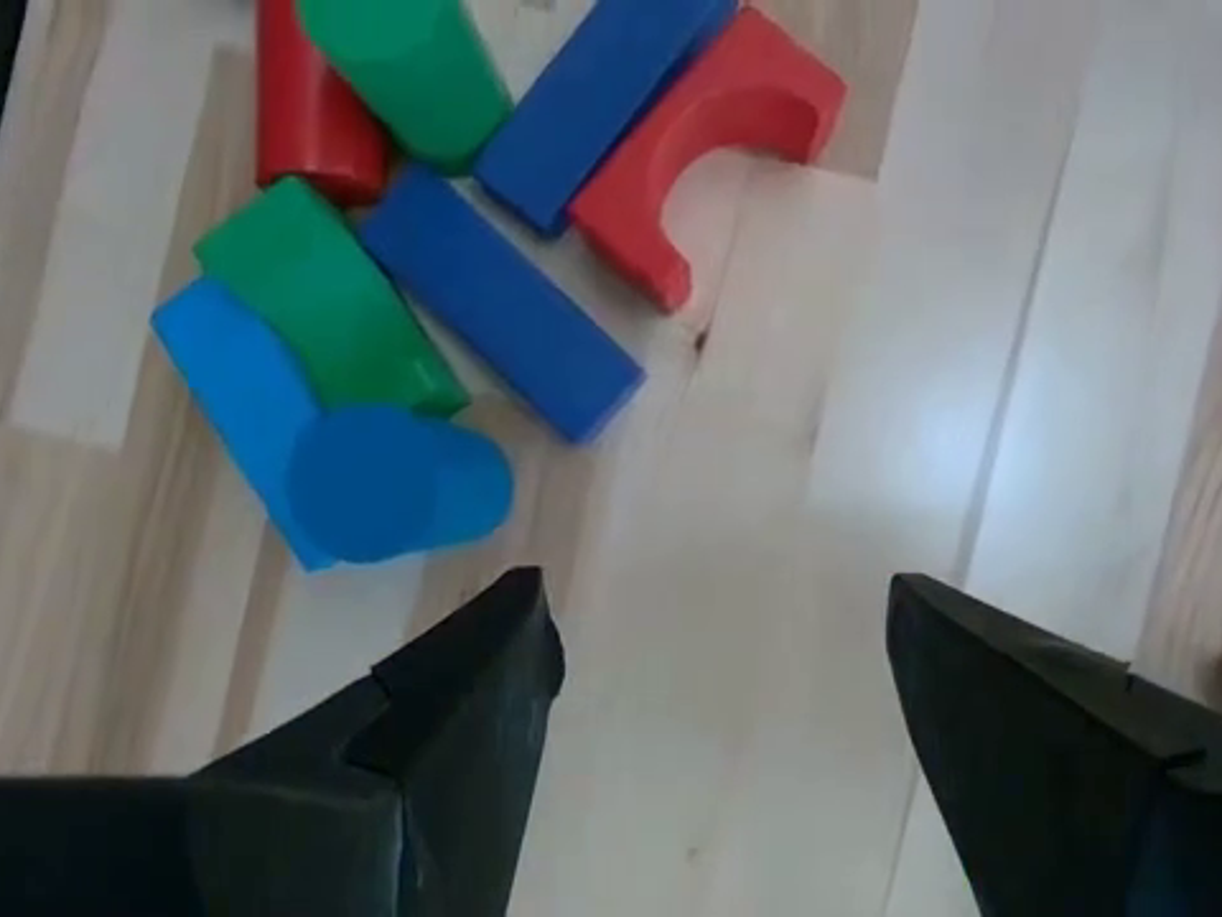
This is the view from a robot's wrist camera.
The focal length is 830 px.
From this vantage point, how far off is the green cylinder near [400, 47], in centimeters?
15.3
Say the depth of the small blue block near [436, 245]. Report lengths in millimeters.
197
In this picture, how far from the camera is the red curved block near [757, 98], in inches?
7.2
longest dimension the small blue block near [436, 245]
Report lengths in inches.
2.9
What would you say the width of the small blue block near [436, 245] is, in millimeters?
23
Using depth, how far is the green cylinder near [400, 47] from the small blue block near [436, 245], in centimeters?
5.1
